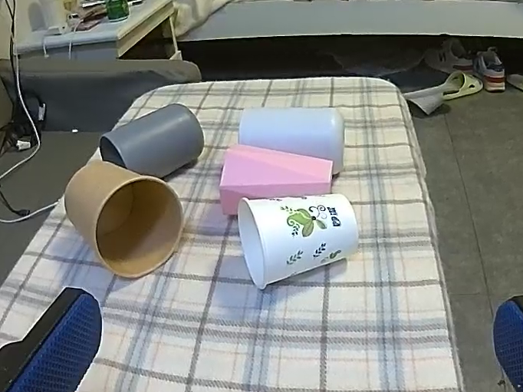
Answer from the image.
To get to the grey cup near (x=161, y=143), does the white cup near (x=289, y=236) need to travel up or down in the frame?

up

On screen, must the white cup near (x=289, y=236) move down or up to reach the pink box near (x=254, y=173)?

up

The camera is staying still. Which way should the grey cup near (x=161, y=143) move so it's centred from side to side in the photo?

right

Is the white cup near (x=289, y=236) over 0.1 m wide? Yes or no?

no

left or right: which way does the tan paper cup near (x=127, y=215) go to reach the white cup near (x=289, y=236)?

right

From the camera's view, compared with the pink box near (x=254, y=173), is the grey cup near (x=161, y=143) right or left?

left

